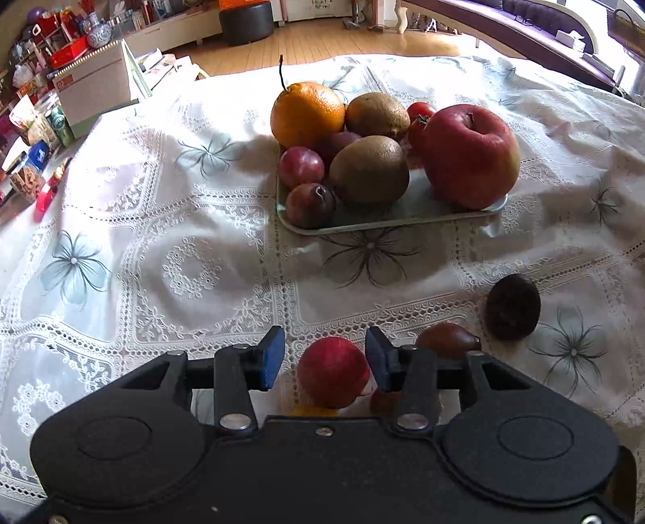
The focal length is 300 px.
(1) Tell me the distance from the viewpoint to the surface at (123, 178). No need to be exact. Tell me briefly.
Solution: Around 248 millimetres.
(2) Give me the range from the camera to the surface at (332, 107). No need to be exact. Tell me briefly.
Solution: Somewhere near 230 millimetres.
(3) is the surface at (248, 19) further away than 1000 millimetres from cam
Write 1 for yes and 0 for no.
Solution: 1
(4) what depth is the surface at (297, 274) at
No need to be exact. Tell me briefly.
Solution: Looks like 216 millimetres.
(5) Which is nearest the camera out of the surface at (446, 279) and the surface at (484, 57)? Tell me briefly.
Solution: It's the surface at (446, 279).
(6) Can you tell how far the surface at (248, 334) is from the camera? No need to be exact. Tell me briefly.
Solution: The depth is 199 millimetres.
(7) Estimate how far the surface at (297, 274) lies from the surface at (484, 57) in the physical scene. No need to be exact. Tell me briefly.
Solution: Roughly 664 millimetres in a straight line.
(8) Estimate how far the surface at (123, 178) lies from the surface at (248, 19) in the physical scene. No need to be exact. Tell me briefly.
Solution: Somewhere around 2062 millimetres.
